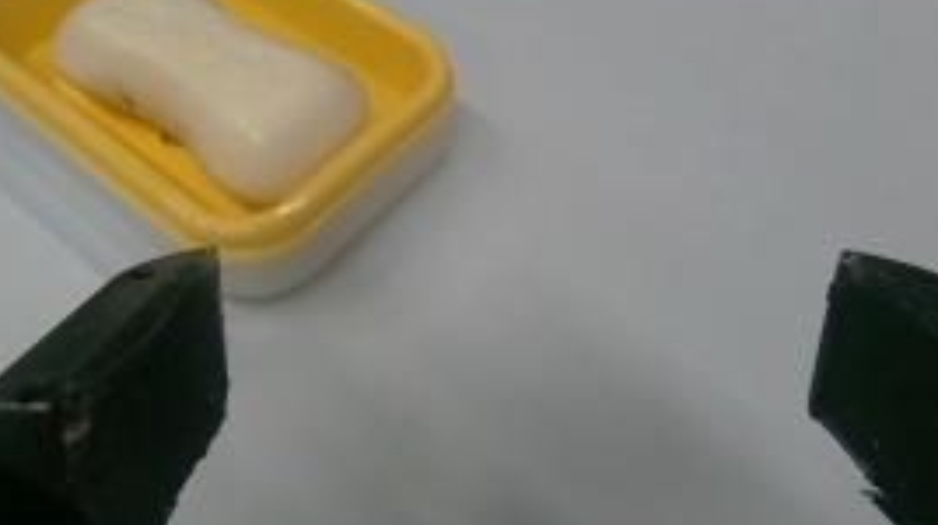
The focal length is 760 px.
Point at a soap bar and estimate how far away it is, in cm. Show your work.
Pixel: (257, 103)
Opposite edges: (173, 130), (246, 23)
Size in the image = √((246 - 173)² + (130 - 23)²) = 130 px
True size ≈ 3.7 cm
Depth = focal length × true size / size in the image = 760 × 3.7 / 130 = 21.6 cm
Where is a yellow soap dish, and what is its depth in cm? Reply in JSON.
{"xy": [278, 239], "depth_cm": 18.5}
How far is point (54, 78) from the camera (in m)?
0.228
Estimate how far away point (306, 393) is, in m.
0.200
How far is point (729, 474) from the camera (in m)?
0.195
